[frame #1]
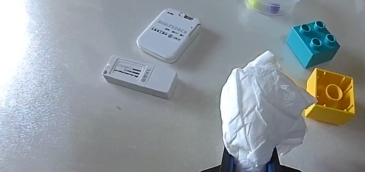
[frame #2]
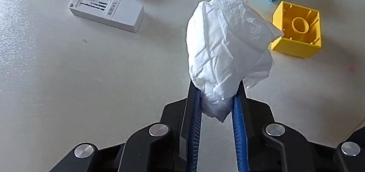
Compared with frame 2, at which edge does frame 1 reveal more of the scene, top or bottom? Top.
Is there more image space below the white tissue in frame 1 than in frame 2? No.
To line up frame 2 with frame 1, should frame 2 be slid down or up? Down.
